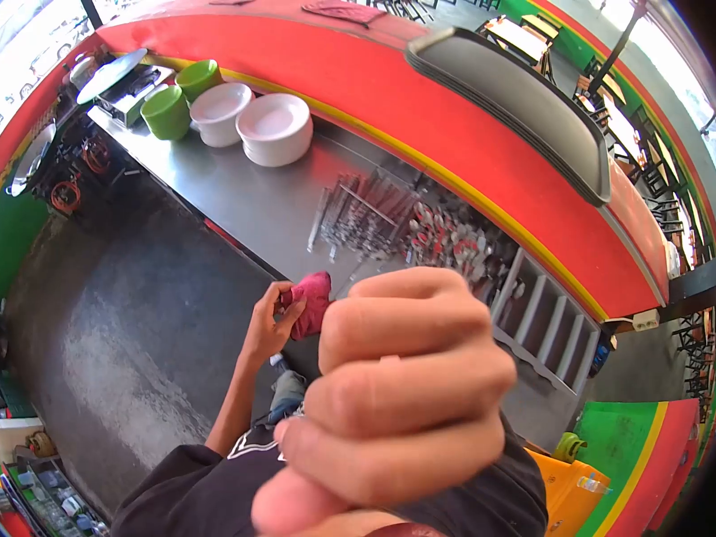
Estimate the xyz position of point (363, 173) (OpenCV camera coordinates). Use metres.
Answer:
(0.021, -0.298, 0.833)

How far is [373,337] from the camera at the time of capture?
70 mm

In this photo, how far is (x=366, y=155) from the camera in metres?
0.882

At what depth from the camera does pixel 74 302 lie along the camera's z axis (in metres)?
1.260

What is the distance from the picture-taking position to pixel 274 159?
75.8 centimetres

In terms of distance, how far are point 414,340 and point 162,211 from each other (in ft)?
6.837

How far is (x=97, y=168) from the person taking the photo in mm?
1222

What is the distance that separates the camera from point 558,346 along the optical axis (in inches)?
26.26

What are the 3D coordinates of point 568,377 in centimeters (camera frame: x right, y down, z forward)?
(70.8, 35.0, 65.0)

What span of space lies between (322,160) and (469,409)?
0.926 metres

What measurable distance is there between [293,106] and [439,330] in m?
0.895

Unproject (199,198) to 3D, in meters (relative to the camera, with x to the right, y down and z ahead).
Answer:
(-0.568, -0.259, 0.853)

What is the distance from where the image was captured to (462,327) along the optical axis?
7.8 cm

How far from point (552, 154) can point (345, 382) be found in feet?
1.836

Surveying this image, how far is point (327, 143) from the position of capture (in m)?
0.926

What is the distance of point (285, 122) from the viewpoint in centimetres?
73.9
